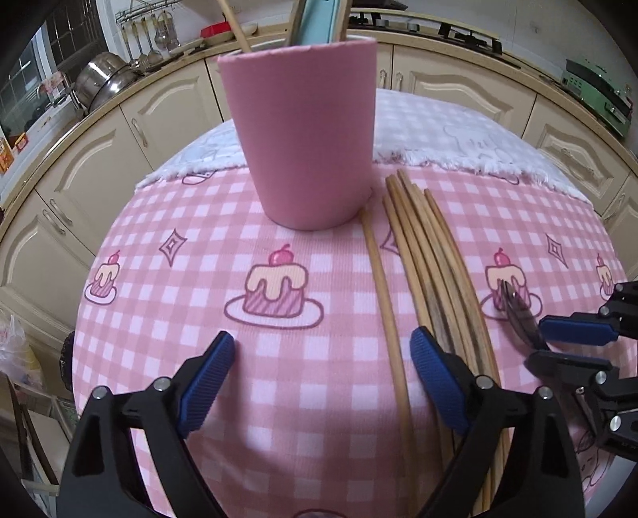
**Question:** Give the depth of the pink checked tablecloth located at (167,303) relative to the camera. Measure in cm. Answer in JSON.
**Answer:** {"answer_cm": 13.3}

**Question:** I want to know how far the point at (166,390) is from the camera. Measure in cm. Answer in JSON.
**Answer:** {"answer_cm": 6.3}

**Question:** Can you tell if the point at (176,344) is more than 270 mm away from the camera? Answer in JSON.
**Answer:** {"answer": false}

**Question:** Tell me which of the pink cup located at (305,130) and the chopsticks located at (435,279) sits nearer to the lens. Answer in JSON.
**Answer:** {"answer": "pink cup"}

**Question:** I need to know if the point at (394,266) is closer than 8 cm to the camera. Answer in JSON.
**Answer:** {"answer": false}

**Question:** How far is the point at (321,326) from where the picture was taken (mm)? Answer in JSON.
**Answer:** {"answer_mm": 122}

